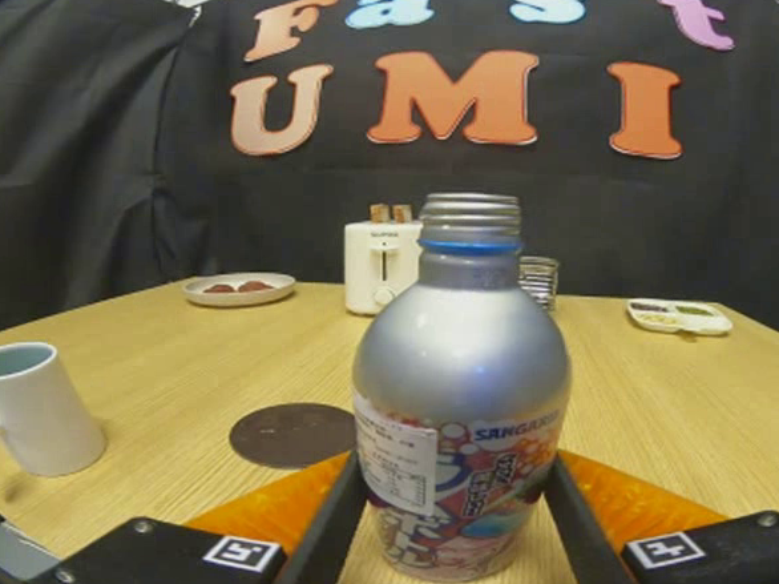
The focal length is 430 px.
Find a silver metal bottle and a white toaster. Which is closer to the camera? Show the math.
Silver metal bottle: pixel (461, 370), depth: about 10.7 cm
White toaster: pixel (383, 264), depth: about 69.3 cm
Depths: 10.7 < 69.3
Answer: silver metal bottle
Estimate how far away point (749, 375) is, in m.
0.407
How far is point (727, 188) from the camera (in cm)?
80.9
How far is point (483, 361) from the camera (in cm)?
10.8
